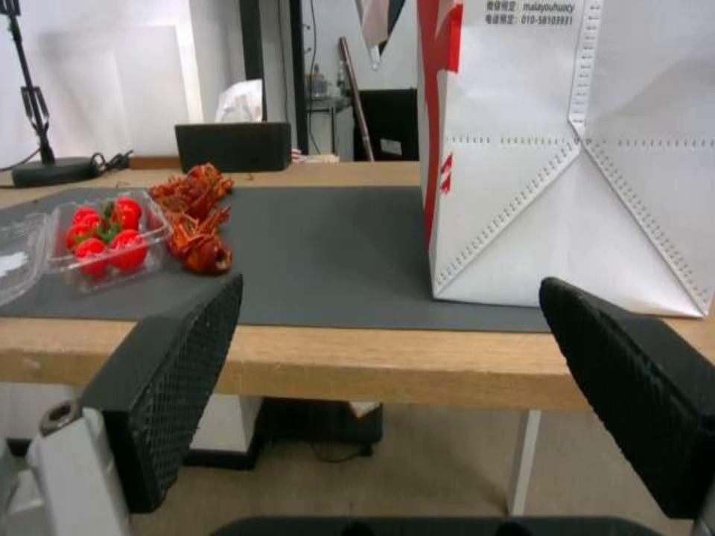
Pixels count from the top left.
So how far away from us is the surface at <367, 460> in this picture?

131.0 centimeters.

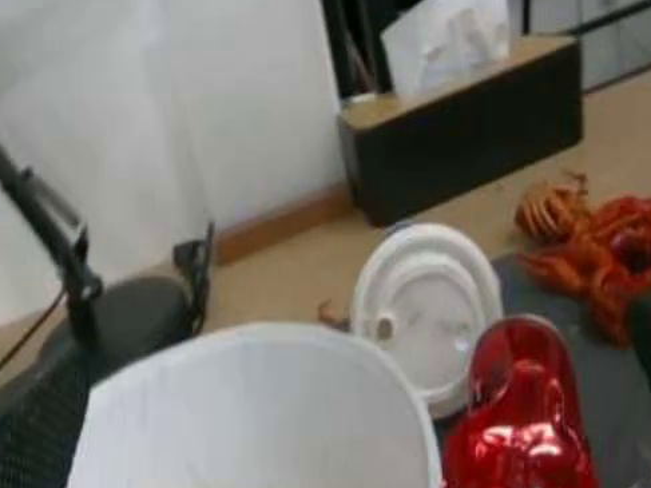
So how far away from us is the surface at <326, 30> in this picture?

70.6 centimeters.

